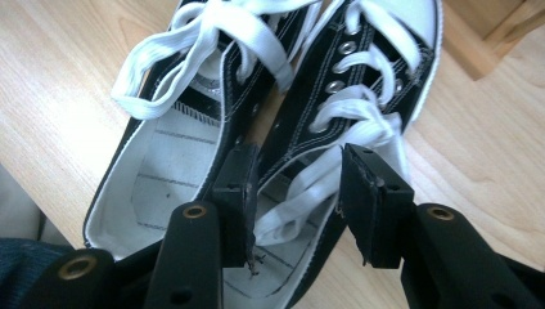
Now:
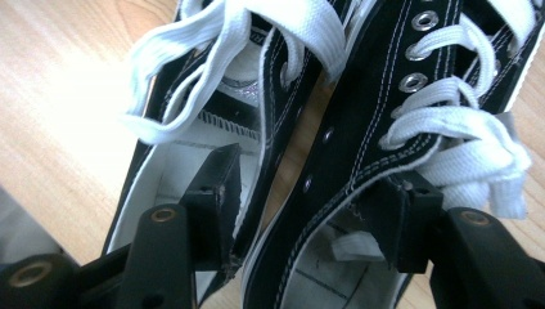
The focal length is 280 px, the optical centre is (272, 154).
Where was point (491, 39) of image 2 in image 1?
[393, 64]
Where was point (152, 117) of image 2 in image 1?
[144, 98]
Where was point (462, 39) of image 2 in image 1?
[369, 60]
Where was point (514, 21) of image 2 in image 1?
[406, 52]
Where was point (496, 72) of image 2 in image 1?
[399, 88]
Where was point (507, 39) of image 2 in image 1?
[404, 65]
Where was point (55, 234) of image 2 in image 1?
[44, 207]
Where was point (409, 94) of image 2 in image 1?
[331, 94]
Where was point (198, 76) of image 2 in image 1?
[179, 68]
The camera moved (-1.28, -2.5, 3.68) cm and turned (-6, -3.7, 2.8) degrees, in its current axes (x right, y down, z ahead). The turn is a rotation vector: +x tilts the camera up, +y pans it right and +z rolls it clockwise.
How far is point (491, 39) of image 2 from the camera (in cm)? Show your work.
Same point in image 1: (393, 64)
Lens distortion: small
Without the rotation = (393, 64) rotated by (6, 3.7, -2.8) degrees = (415, 20)
Disparity in x = 415 − 491 = -76 px
Pixels from centre = 415 − 272 = 143 px
Depth = (focal length × move right − pixels from centre × move ahead) / disparity = (280 × (-1.28) − 143 × 3.68) / (-76) = (-358.4 − 526.24) / (-76) = -884.64 / (-76) = 11.6 cm
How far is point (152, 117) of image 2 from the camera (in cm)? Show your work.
Same point in image 1: (144, 98)
Lens distortion: small
Without the rotation = (144, 98) rotated by (6, 3.7, -2.8) degrees = (159, 75)
Disparity in y = 75 − 117 = -42 px
Pixels from centre = 75 − 154 = -79 px
Depth = (focal length × move down − pixels from centre × move ahead) / disparity = (280 × (-2.5) − (-79) × 3.68) / (-42) = (-700 − (-290.72)) / (-42) = -409.28 / (-42) = 9.7 cm
